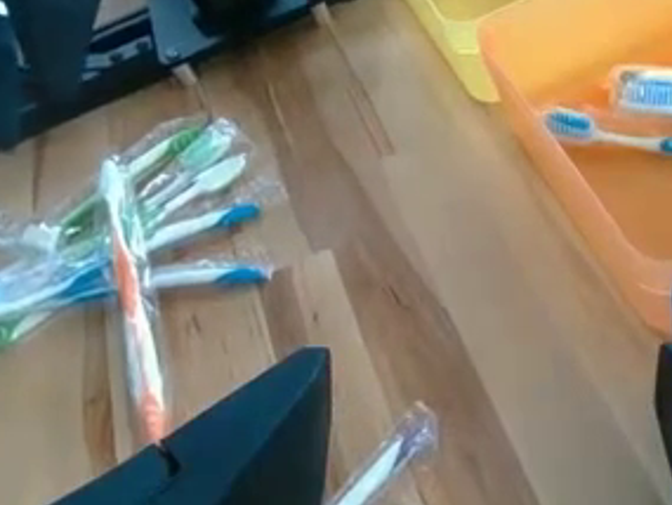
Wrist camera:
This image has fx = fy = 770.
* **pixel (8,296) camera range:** 45.1 centimeters
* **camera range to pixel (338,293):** 39.6 centimeters
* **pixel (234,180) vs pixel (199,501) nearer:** Pixel (199,501)
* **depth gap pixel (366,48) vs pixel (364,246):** 10.6 centimeters
